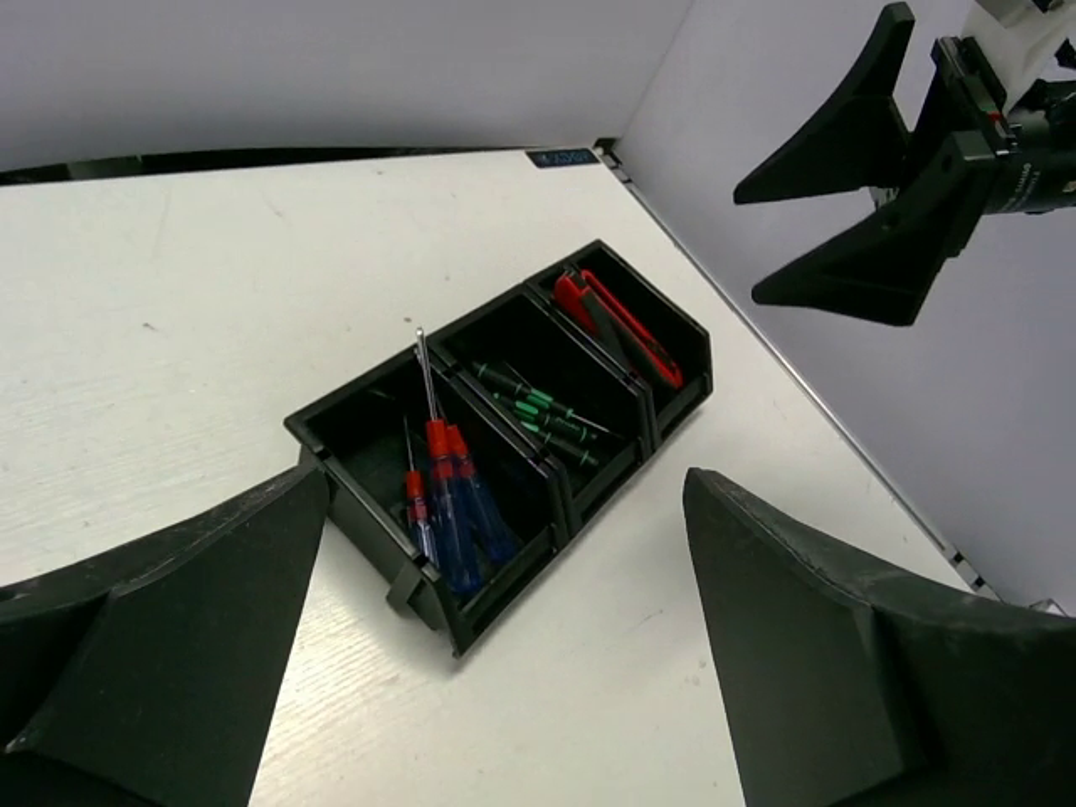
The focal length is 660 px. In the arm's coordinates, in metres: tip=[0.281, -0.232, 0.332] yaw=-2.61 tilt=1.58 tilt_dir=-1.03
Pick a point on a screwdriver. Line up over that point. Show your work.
Screwdriver: pixel (458, 555)
Going straight down, the gripper lands at: (319, 768)
Gap right in the picture: about 0.064 m
Gap up in the picture: about 0.132 m
Picture right, in the arm's axes = (cos(yaw), sin(yaw)) = (cos(-2.61), sin(-2.61)) = (-0.862, -0.507)
Picture up, in the arm's axes = (-sin(yaw), cos(yaw)) = (0.507, -0.862)
Move = gap right * picture right + gap up * picture up = 0.064 * (-0.862, -0.507) + 0.132 * (0.507, -0.862) = (0.012, -0.146) m
New position = tip + move = (0.281, -0.232) + (0.012, -0.146) = (0.293, -0.378) m
Distance to move = sqrt(0.012^2 + (-0.146)^2) = 0.146 m
Lined up before the move (within 0.02 m)? 0.146 >= 0.02, so no
